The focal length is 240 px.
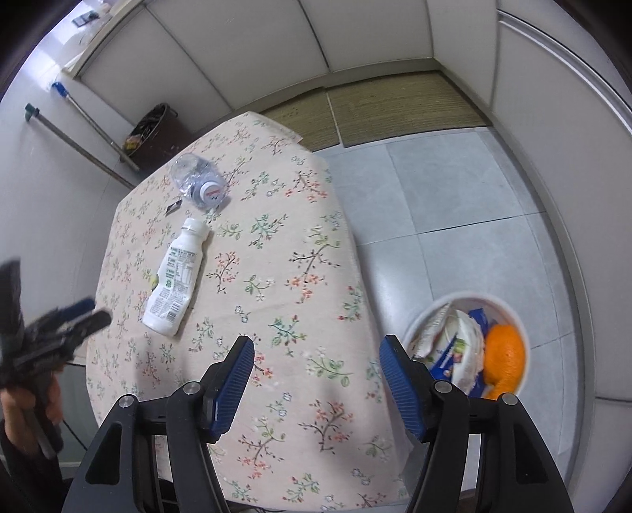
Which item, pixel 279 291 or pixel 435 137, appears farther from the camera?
pixel 435 137

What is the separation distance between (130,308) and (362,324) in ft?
1.30

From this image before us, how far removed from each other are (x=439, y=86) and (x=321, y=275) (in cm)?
86.7

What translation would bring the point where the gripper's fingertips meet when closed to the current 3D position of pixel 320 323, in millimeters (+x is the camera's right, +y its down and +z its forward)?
(2, 7, 97)

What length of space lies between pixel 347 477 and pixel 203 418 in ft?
0.64

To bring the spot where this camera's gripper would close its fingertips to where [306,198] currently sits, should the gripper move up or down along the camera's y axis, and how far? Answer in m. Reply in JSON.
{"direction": "up", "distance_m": 0.129}

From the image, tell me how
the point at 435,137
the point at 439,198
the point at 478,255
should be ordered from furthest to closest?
the point at 435,137 → the point at 439,198 → the point at 478,255

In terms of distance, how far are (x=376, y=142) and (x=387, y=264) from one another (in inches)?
14.10

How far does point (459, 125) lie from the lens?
1.680ft

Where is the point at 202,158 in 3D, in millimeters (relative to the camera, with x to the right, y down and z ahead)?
(-210, -218, 374)

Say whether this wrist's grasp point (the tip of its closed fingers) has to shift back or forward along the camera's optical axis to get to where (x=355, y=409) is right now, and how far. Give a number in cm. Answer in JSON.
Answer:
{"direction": "forward", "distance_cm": 6.4}

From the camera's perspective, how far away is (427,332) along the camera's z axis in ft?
0.83

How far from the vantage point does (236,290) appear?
0.886ft

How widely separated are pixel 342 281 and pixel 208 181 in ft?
0.75

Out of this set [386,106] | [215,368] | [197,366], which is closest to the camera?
[215,368]

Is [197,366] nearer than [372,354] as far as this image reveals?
No

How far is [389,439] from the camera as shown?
188 mm

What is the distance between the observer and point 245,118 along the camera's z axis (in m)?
0.39

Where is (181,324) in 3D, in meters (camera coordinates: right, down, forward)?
(-0.182, 0.063, 0.286)

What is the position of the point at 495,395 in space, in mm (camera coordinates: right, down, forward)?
(204, 135, 198)

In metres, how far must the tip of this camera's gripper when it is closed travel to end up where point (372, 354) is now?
0.11

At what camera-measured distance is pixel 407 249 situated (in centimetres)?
47.8

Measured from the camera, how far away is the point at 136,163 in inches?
22.85

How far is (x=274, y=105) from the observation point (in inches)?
29.87

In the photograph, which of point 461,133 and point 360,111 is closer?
point 461,133

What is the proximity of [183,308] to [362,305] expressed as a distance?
22.0 cm

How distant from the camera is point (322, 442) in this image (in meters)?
0.19
